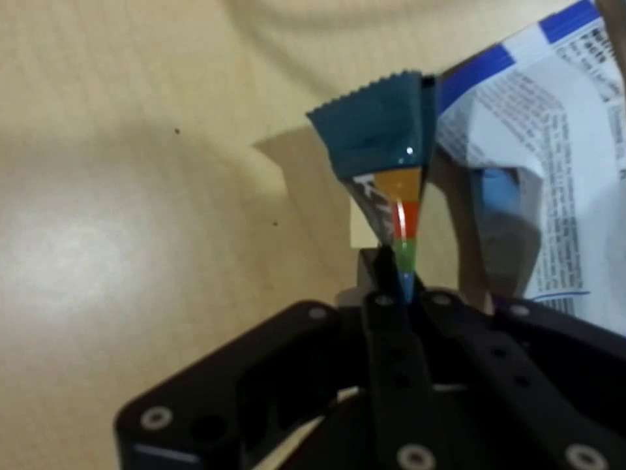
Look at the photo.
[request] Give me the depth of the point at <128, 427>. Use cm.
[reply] 8.1 cm
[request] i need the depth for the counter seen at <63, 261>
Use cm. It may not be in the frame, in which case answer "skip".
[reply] 19.9 cm
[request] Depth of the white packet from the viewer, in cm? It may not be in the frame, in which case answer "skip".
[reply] 15.4 cm
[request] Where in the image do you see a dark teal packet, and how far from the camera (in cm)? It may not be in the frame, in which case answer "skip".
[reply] <379, 136>, 13.4 cm
